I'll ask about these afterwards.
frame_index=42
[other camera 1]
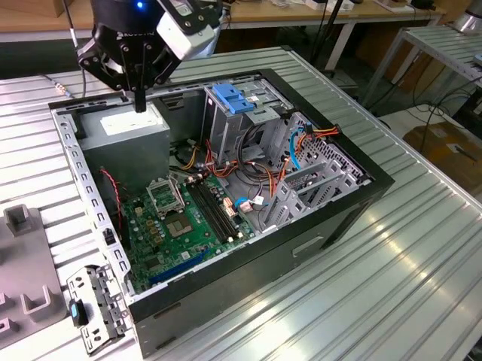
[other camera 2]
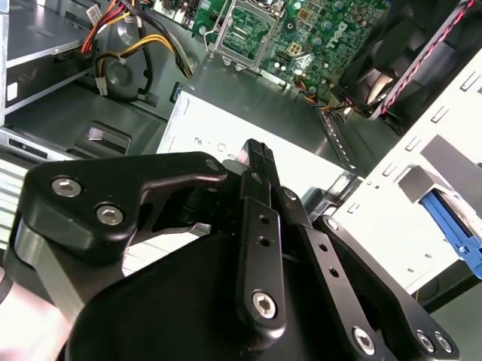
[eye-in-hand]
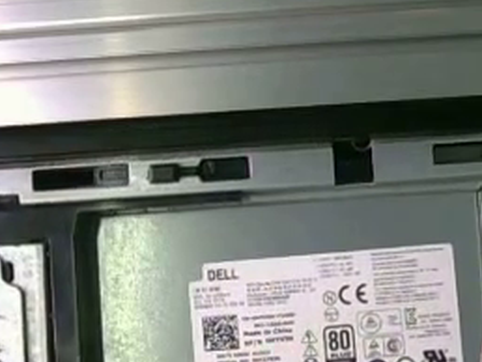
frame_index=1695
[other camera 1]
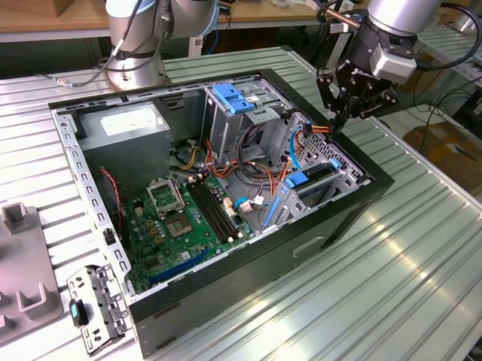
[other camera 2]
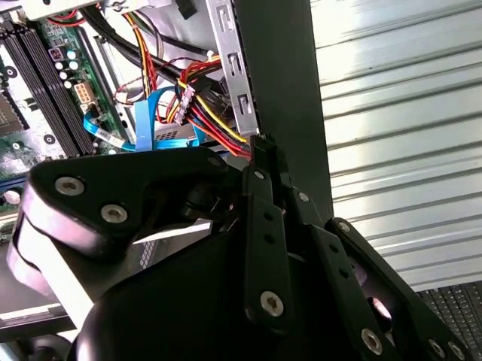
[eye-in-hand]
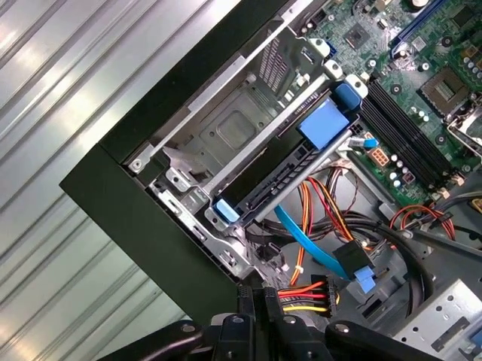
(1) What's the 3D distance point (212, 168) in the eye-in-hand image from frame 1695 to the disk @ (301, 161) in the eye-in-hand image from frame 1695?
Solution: 166 mm.
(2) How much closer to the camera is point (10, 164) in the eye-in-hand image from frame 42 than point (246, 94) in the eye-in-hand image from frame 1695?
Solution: 129 mm.
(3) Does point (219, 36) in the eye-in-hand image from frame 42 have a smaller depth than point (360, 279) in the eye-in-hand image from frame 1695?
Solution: Nope.
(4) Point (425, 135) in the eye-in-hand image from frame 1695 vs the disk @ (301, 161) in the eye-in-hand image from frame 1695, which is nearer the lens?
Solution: The disk @ (301, 161) in the eye-in-hand image from frame 1695.
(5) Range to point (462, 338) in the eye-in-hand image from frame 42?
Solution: 206 mm.
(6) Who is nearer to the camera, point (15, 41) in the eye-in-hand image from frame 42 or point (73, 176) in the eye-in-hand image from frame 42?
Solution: Point (73, 176) in the eye-in-hand image from frame 42.
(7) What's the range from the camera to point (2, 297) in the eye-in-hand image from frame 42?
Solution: 205 mm.
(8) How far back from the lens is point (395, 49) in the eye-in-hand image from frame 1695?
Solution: 320 mm.
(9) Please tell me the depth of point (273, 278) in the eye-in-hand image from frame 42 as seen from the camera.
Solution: 213 mm.
